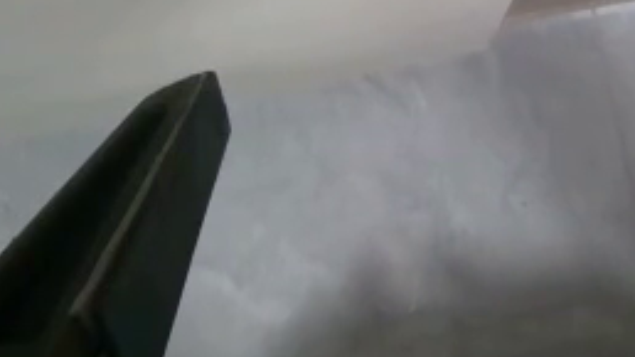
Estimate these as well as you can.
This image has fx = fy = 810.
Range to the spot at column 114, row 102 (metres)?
0.572 metres
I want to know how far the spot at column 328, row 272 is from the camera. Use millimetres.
712 millimetres
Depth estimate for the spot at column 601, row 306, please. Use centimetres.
69.0 centimetres
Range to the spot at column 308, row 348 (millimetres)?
713 millimetres
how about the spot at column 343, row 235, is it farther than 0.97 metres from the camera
no
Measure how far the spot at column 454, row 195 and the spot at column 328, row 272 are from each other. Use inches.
5.0 inches
